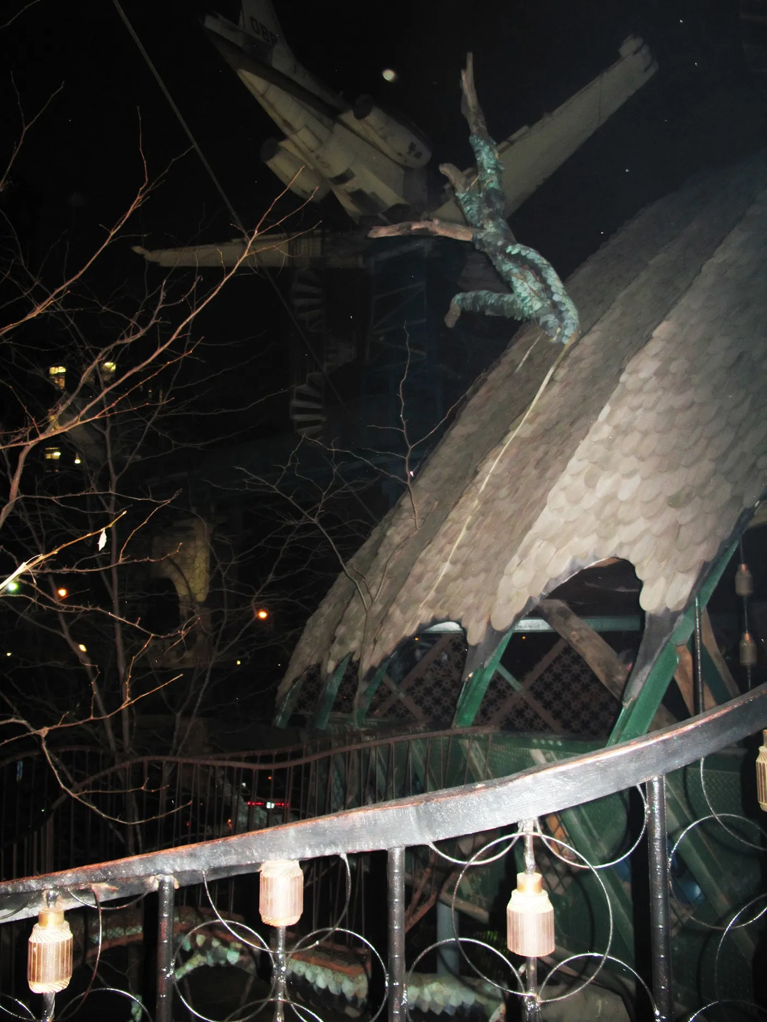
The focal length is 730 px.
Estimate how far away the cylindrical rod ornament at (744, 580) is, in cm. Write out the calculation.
Edges: (742, 563), (744, 597)
Real size ≈ 36.6 cm
Size in pixels = √((744 − 742)² + (597 − 563)²) = 34 px
Distance from the camera = focal length × real size ÷ size in pixels = 730 × 36.6 ÷ 34 = 785.8 cm
